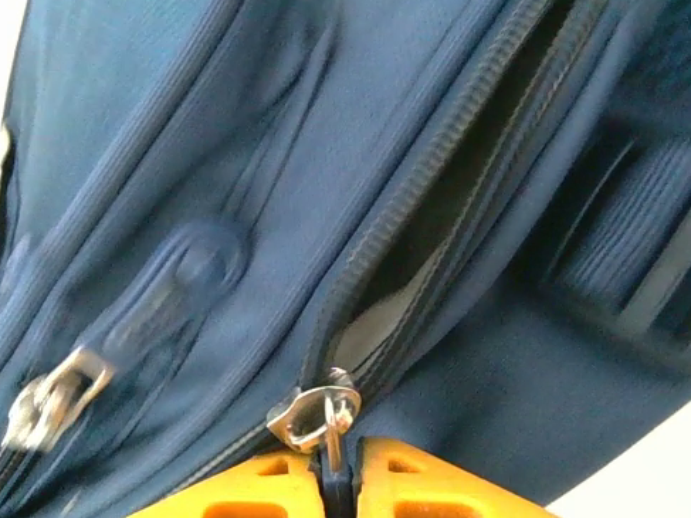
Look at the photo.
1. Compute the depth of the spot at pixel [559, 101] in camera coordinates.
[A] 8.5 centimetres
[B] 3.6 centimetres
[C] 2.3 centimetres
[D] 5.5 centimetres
A
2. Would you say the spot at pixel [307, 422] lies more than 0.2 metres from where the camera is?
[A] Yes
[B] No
B
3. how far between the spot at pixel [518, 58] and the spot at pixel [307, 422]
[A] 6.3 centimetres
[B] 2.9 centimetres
A
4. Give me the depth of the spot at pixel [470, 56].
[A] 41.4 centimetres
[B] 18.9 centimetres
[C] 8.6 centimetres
C
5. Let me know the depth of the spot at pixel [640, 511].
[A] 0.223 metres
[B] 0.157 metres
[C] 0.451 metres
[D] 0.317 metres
B
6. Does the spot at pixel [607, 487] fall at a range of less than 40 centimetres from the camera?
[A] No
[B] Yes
B
